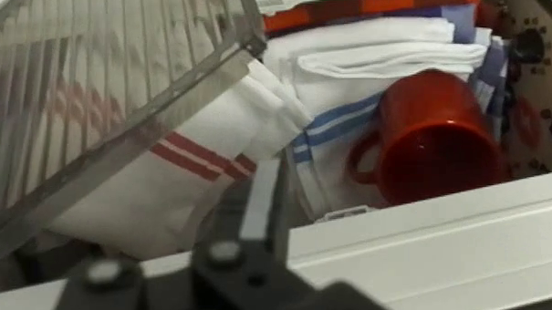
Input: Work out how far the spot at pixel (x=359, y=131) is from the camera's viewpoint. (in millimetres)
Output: 524
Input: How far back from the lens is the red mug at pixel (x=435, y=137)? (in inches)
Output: 18.7
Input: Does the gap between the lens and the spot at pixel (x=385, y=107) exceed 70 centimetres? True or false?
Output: False.
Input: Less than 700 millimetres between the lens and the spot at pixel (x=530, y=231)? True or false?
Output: True.
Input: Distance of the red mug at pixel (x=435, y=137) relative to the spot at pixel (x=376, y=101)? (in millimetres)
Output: 59
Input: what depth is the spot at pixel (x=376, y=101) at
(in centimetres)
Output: 51.1
